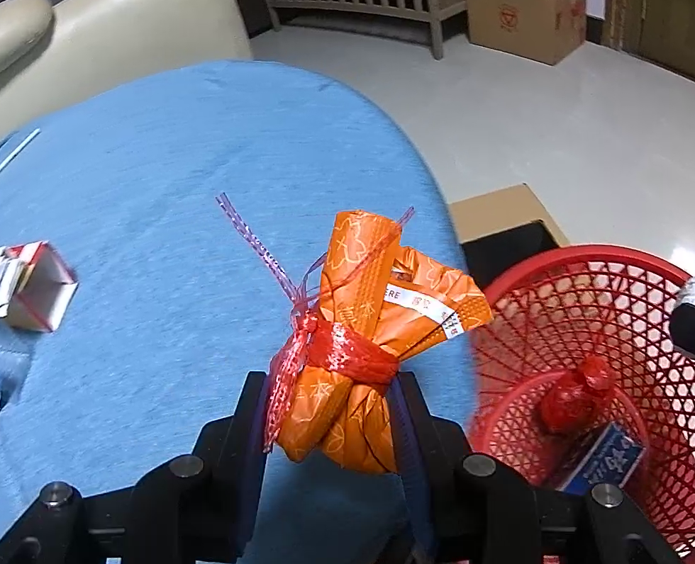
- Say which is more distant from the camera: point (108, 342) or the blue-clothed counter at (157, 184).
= blue-clothed counter at (157, 184)
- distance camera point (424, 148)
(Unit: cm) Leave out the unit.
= 133.4
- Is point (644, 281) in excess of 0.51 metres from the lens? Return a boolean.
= false
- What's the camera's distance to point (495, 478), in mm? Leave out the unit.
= 73
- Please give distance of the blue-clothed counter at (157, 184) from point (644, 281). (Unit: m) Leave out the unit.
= 0.415
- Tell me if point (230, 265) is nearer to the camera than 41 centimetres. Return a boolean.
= true
